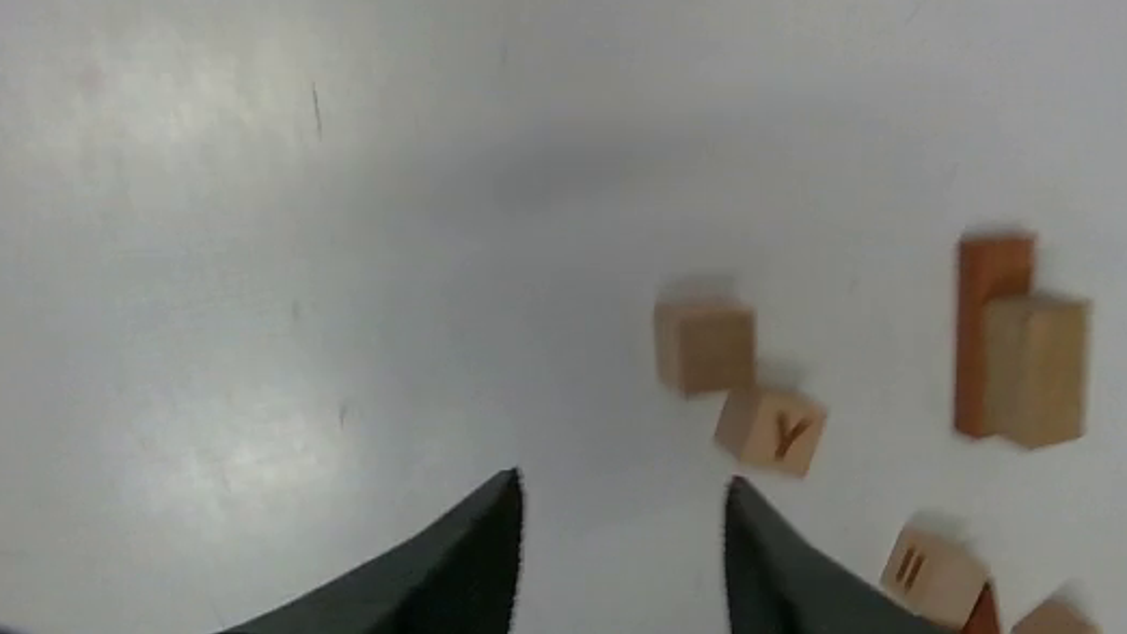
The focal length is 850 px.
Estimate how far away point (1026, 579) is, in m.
0.41
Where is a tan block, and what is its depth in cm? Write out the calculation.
Pixel: (704, 339)
Edge pixels: (657, 349), (754, 349)
Size in the image = 754 - 657 = 97 px
Actual size ≈ 3.6 cm
Distance from the camera = focal length * actual size / size in the image = 850 * 3.6 / 97 = 31.5 cm
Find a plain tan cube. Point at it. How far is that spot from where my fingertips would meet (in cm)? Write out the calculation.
Where the fingertips would meet: pixel (617, 489), depth ≈ 14.9 cm
Plain tan cube: pixel (767, 428), depth ≈ 31.7 cm
Forward = object depth - fingertip depth = 31.7 - 14.9 = 16.8 cm
Right of the fingertips ≈ 4.9 cm
Down from the fingertips ≈ -0.3 cm
Total distance = sqrt(forward^2 + right^2 + down^2) = sqrt(16.8^2 + 4.9^2 + (-0.3)^2) = 17.5 cm
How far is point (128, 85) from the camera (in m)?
0.25
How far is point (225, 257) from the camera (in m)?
0.27
